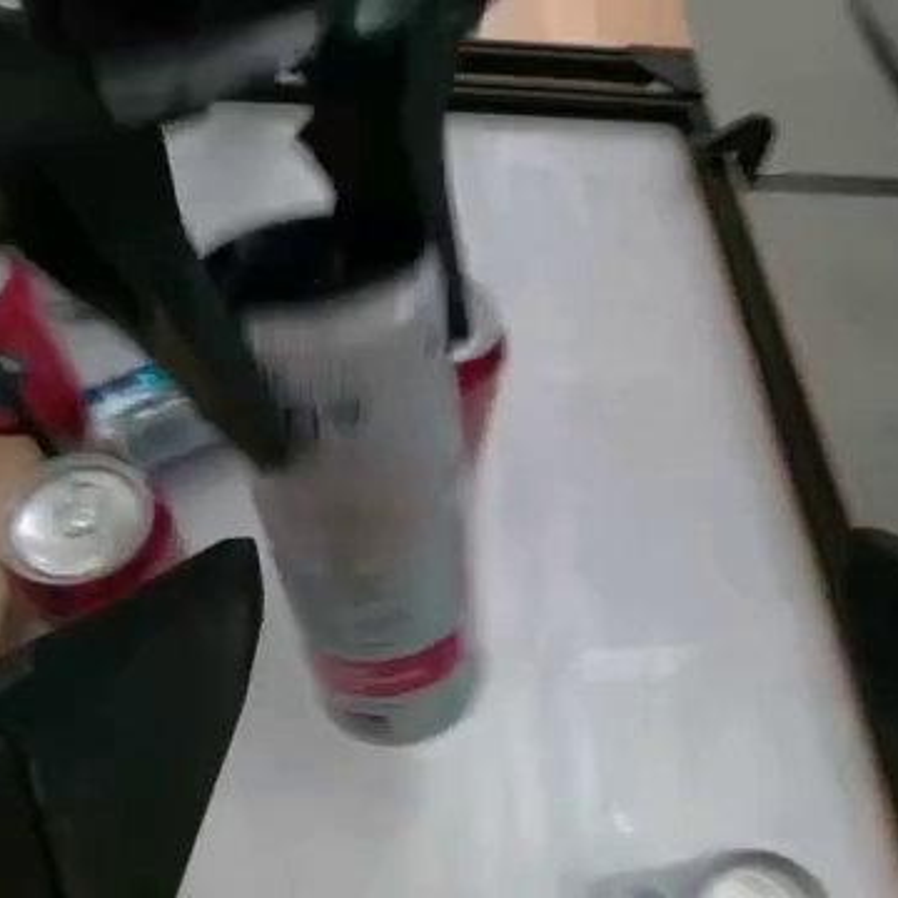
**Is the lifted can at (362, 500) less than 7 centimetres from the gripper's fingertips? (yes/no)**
no

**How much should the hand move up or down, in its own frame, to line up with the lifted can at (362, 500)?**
down 2.5 centimetres

